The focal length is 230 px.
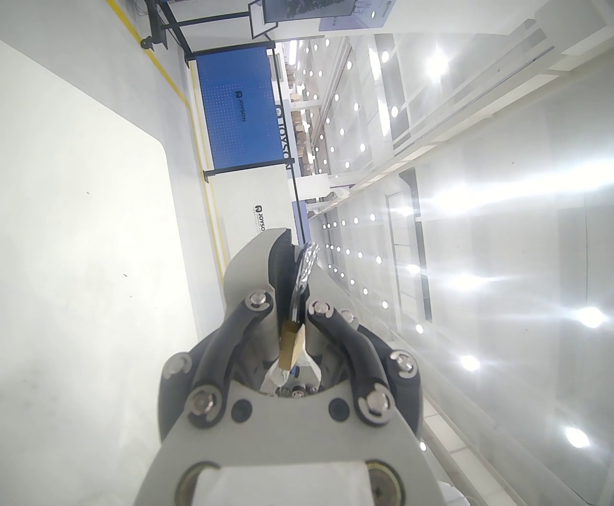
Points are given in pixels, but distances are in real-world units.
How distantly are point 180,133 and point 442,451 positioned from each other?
8459mm

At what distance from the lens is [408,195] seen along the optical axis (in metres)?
5.72

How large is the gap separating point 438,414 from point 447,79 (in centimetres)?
786.3

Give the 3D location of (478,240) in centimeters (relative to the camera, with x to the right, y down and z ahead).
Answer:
(335.1, -23.0, 413.9)

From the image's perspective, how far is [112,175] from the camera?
361mm

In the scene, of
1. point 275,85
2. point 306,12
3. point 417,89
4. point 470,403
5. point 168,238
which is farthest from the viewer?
point 470,403

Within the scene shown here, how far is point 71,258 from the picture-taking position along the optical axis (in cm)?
26.8

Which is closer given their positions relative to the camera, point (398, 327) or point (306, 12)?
point (306, 12)

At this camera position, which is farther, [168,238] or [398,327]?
[398,327]

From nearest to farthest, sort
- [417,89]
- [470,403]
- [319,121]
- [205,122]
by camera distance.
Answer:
[205,122] → [417,89] → [470,403] → [319,121]

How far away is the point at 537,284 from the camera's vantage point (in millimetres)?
3301

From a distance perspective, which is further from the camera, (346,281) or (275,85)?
(346,281)

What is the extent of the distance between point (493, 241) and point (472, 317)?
1.69 m

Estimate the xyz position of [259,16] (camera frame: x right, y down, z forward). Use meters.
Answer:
(-0.399, -2.396, 2.174)

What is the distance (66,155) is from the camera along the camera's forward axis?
275 mm

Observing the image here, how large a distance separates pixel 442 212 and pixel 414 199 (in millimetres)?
855

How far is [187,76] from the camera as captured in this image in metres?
2.74

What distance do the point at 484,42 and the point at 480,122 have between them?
115.5 cm

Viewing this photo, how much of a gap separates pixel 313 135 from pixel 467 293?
7418 millimetres

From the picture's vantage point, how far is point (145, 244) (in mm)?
433

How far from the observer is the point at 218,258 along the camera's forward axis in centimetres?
303.6

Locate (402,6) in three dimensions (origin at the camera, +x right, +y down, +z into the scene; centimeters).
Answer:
(111.6, -264.9, 224.3)

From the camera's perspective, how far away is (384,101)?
5576 mm
